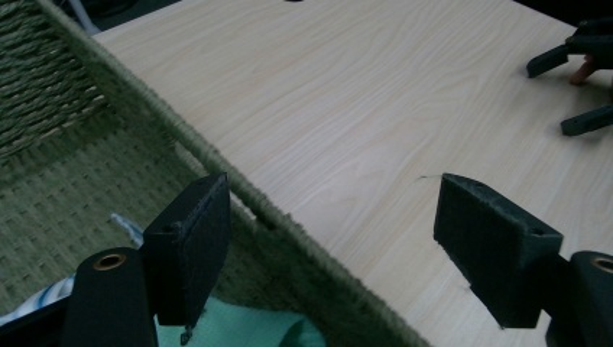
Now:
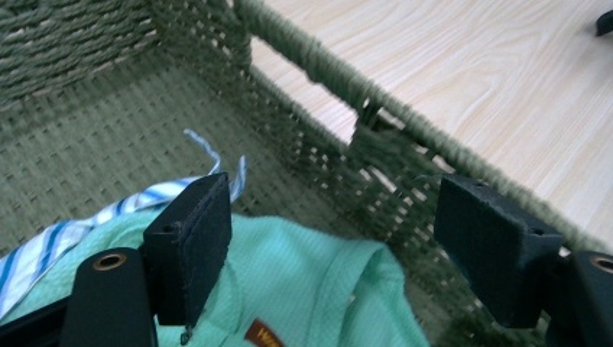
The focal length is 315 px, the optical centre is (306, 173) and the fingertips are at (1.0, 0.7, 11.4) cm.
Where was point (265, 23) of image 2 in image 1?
[170, 127]
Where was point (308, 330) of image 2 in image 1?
out of view
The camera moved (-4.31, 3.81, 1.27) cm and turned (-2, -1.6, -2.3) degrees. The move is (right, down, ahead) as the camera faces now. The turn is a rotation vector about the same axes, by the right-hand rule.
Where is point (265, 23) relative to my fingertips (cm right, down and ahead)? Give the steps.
In image 1: (170, 127)
Lens distortion: small
With the camera's turn undone = (170, 127) rotated by (2, 1.6, 2.3) degrees = (182, 111)
Parallax in y = 111 - 23 = 88 px
Pixels from centre = 111 - 173 = -62 px
Depth = (focal length * move down - pixels from centre * move ahead) / parallax = (315 * 3.81 - (-62) * 1.27) / 88 = (1200.15 - (-78.74)) / 88 = 1278.89 / 88 = 14.5 cm
Right of the camera = (x - centre x) * depth / focal length = (265 - 306) * 14.5 / 315 = -1.9 cm
Down from the camera = (y - centre y) * depth / focal length = (23 - 173) * 14.5 / 315 = -6.9 cm
From the fingertips = (right, down, depth) - fingertips = (-1.9, -6.9, 14.5) - (1.0, 0.7, 11.4) = (-2.9, -7.6, 3.1) cm
Between the fingers? no
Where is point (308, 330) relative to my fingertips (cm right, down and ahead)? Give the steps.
In image 1: out of view, so can't triangulate
Depth by eye ≈ 16.0 cm
Right of the camera = (x - centre x) * depth / focal length = (308 - 306) * 16.0 / 315 = 0.1 cm
Down from the camera = (y - centre y) * depth / focal length = (330 - 173) * 16.0 / 315 = 8.0 cm
From the fingertips = (right, down, depth) - fingertips = (0.1, 8.0, 16.0) - (1.0, 0.7, 11.4) = (-0.9, 7.3, 4.6) cm
Between the fingers? no
